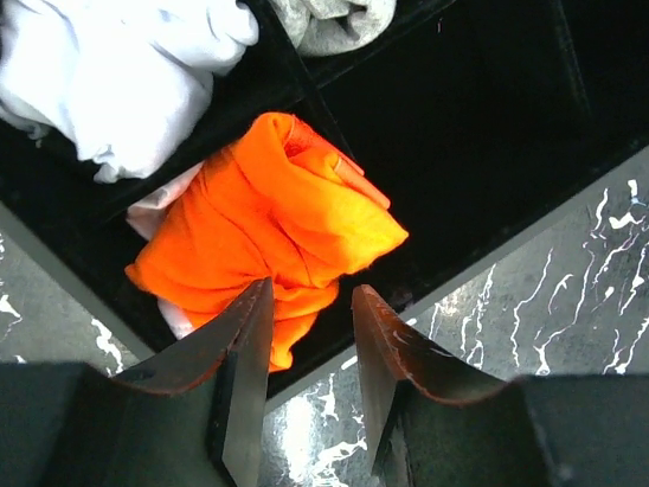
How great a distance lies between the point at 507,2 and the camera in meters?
0.17

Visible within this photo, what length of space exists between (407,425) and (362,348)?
4.8 cm

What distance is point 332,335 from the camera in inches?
6.41

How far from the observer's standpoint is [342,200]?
5.51 inches

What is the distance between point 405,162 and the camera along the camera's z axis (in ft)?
0.71

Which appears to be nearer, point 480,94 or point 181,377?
point 181,377

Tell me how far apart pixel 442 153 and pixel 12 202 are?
6.76 inches

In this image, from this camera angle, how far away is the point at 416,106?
0.677 feet

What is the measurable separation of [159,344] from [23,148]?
0.07 meters

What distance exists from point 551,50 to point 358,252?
0.326ft

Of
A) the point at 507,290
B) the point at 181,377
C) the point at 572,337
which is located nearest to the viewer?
the point at 181,377

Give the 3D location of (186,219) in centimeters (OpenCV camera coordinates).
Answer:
(-4.5, -0.8, 14.9)

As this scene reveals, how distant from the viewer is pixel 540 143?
18.5cm

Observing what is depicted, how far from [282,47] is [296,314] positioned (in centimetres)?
8.5

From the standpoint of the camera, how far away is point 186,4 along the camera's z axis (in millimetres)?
122

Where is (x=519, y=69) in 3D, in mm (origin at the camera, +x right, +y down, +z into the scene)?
(76, -68, 179)

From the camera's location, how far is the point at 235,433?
0.235 feet

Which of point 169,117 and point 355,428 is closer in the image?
point 169,117

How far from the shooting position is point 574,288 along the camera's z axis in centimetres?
28.1

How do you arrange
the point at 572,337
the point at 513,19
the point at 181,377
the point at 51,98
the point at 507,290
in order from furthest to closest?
the point at 572,337, the point at 507,290, the point at 513,19, the point at 51,98, the point at 181,377

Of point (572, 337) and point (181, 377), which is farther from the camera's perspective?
point (572, 337)

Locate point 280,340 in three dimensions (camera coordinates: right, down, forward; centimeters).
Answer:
(-1.5, 3.3, 15.7)

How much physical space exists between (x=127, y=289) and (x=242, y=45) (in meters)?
0.08
